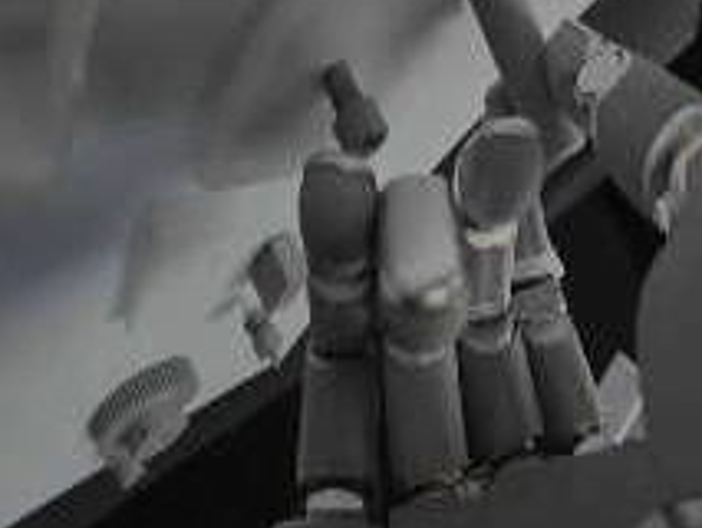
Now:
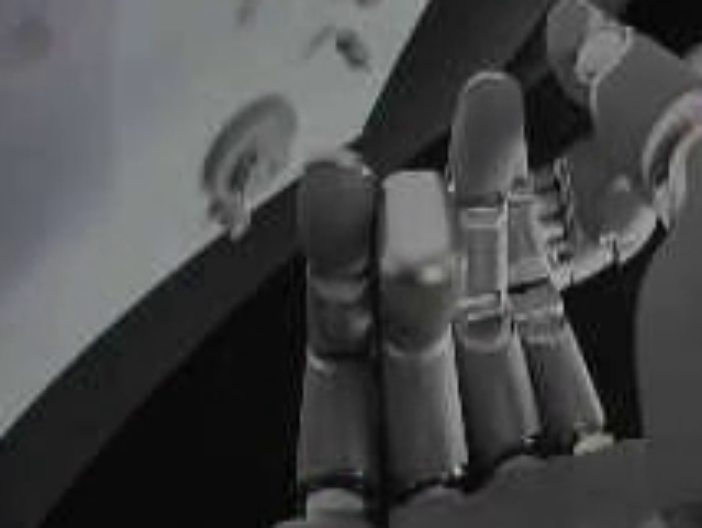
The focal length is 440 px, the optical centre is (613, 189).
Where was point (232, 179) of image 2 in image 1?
[121, 441]
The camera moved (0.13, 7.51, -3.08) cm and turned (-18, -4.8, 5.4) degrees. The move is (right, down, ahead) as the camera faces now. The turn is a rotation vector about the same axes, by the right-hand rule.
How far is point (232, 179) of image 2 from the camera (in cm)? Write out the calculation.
Match in image 1: (121, 441)
Lens distortion: too large to triangulate
Estimated depth ≈ 18.7 cm
